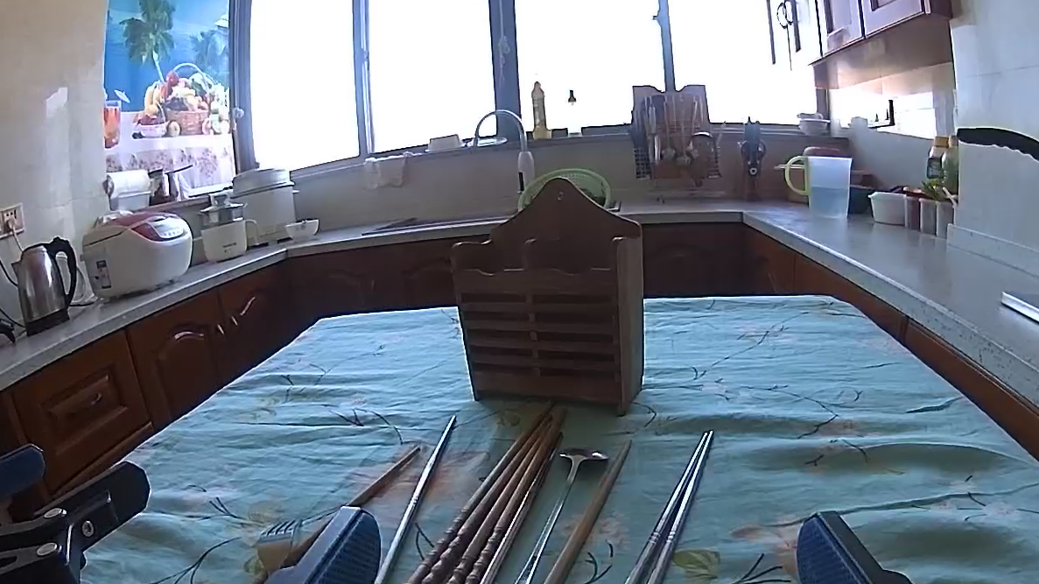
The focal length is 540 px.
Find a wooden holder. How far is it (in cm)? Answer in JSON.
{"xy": [551, 292], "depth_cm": 40.8}
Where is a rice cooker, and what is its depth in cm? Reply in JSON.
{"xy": [137, 251], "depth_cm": 98.3}
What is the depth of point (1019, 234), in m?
0.64
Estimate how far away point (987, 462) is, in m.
0.29
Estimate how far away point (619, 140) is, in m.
1.79
